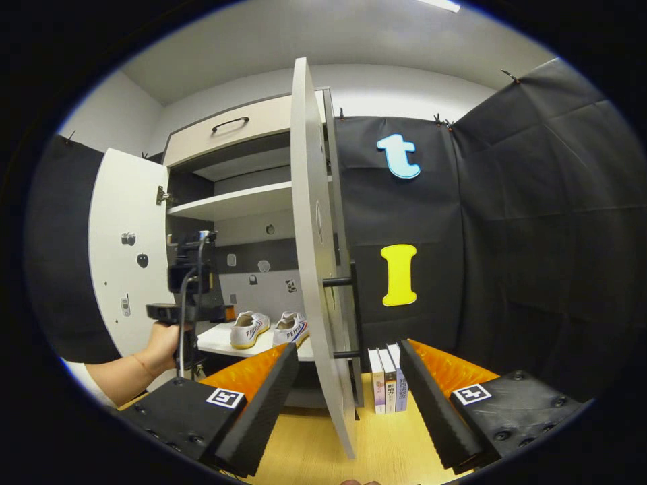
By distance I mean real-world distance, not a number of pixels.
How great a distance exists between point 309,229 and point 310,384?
0.641 meters

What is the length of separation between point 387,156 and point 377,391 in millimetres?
1121

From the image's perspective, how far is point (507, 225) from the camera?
25.39 inches

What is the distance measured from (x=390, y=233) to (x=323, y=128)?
645 mm

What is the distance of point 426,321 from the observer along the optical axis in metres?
0.924

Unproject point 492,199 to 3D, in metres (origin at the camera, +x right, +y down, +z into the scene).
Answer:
(0.736, -0.224, 0.723)

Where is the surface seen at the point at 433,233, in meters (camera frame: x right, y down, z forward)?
(0.523, -0.052, 0.933)

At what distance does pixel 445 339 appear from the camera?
2.973ft

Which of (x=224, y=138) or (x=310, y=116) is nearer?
(x=310, y=116)

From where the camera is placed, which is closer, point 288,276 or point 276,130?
point 276,130

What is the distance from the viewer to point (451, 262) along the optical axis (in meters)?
0.920

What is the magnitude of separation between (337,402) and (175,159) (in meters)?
0.736

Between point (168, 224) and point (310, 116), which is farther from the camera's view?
point (168, 224)

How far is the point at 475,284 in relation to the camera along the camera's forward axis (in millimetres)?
831

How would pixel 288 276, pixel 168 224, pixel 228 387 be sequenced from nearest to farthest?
pixel 228 387
pixel 168 224
pixel 288 276

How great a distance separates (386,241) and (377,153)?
0.506m

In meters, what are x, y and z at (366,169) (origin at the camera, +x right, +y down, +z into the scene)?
(0.202, -0.401, 0.970)

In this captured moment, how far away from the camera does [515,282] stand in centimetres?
59.9

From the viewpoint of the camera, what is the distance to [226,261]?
0.787 metres

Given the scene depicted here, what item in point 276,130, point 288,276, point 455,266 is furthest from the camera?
point 455,266

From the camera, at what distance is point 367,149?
97.9 centimetres

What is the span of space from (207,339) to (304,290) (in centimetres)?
57.4

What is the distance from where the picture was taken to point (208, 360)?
55.6 cm
